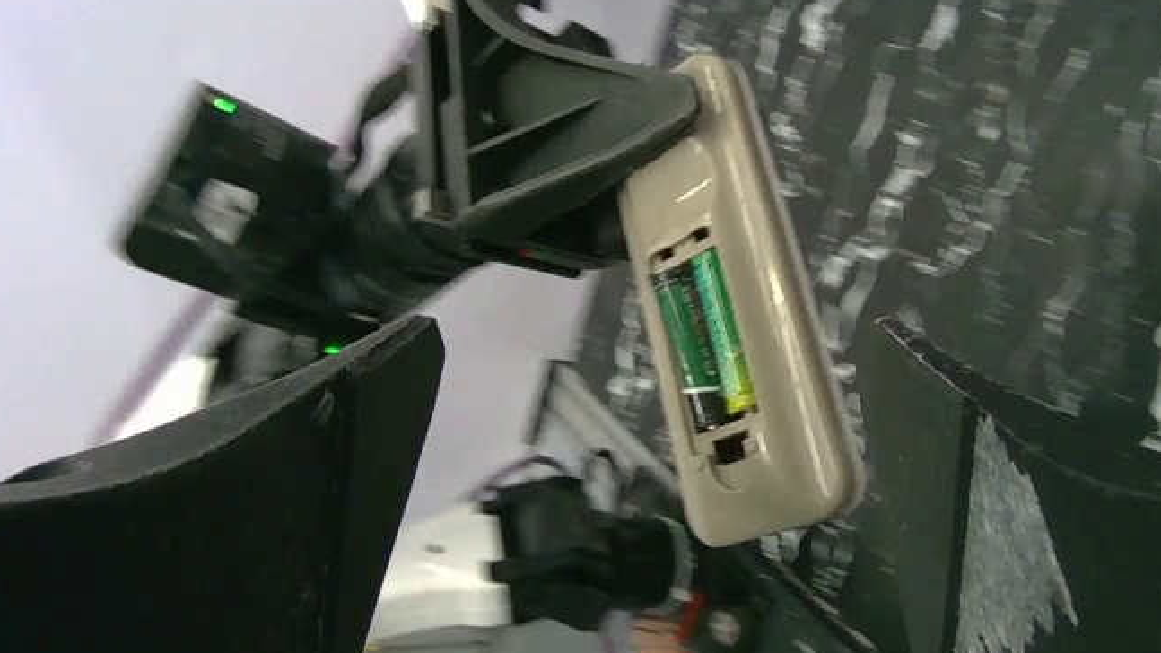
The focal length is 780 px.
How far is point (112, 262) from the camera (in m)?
0.627
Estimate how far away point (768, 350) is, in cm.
19.1
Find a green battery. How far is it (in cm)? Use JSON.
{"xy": [707, 262], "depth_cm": 20.6}
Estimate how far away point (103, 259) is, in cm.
62.4
